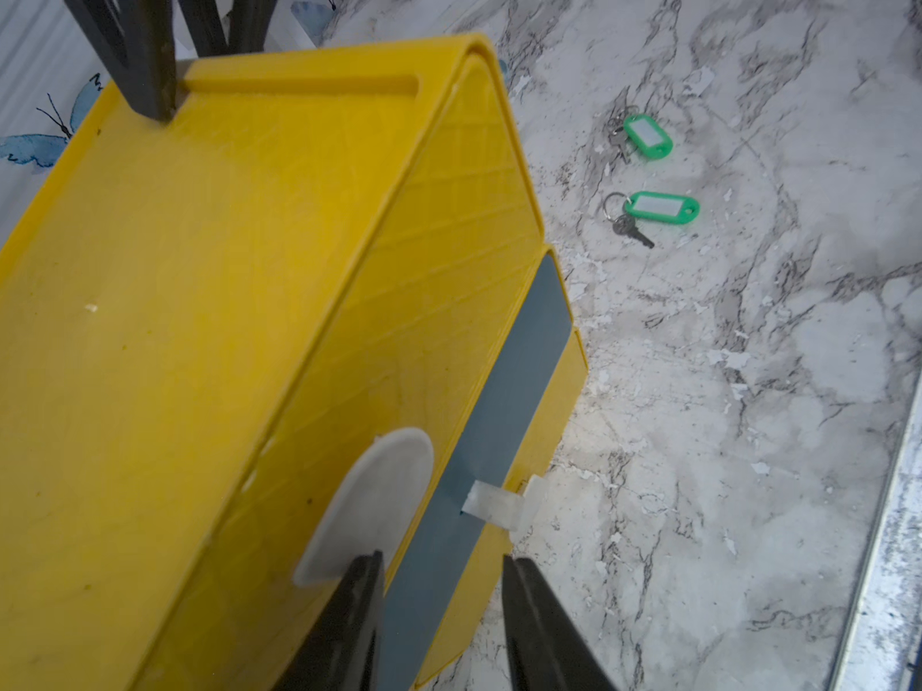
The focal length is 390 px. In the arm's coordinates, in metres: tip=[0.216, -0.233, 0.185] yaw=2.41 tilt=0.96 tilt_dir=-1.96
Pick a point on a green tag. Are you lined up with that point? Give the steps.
Green tag: pixel (649, 205)
Spot straight below the gripper: (562, 548)
Error right in the picture ≈ 0.089 m
Error up in the picture ≈ 0.210 m
Picture right, in the arm's axes = (cos(yaw), sin(yaw)) = (cos(2.41), sin(2.41)) = (-0.744, 0.668)
Picture up, in the arm's axes = (-sin(yaw), cos(yaw)) = (-0.668, -0.744)
Move = error right · picture right + error up · picture up = 0.089 · (-0.744, 0.668) + 0.210 · (-0.668, -0.744) = (-0.206, -0.097) m
Target = tip + move = (0.216, -0.233) + (-0.206, -0.097) = (0.010, -0.330) m
Length of the move = √((-0.206)² + (-0.097)²) = 0.228 m
Lined up (within 0.02 m)? 0.228 ≥ 0.02, so no
